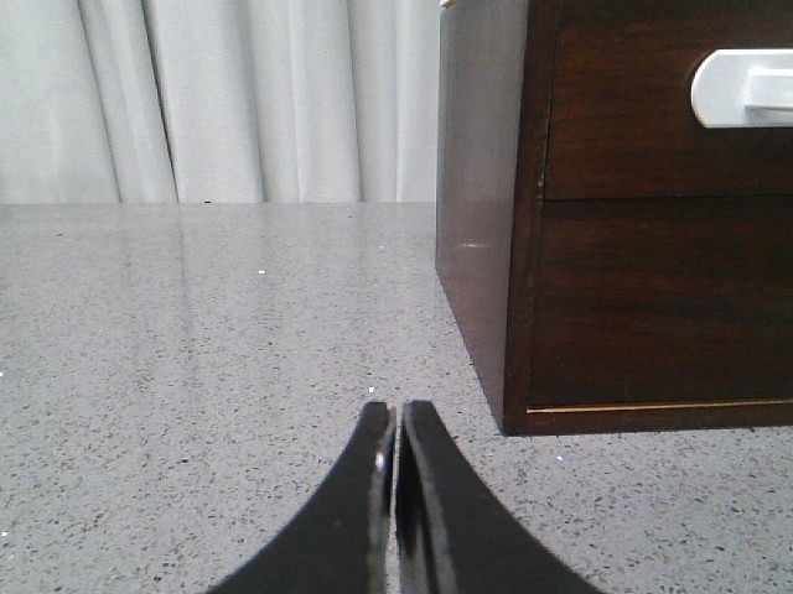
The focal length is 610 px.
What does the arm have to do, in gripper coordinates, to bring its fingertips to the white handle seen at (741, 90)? right: 5.4 in; up: 2.1 in; forward: 5.9 in
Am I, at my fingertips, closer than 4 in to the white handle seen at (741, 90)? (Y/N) N
